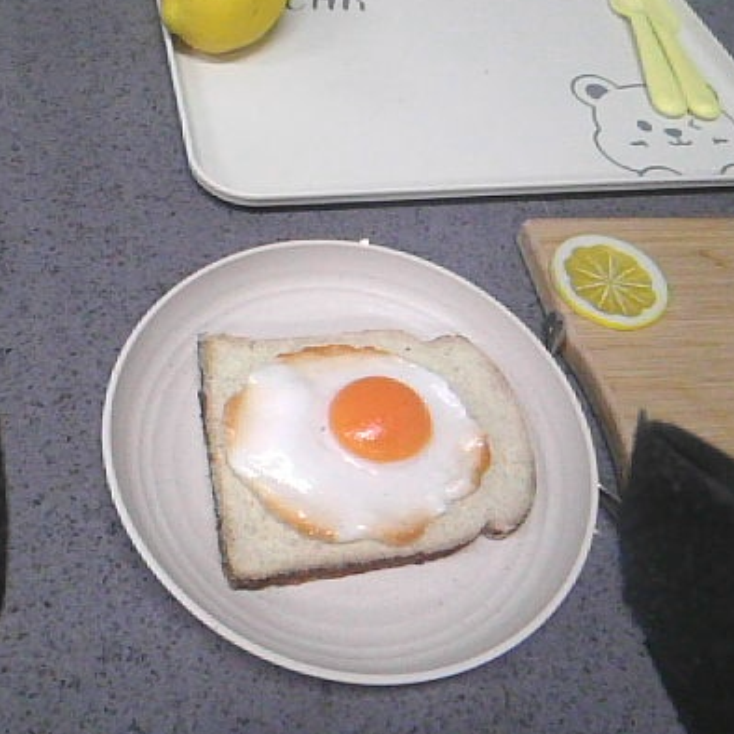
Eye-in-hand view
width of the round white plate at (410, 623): 194 mm
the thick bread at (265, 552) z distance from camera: 336 mm
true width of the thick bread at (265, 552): 135 mm
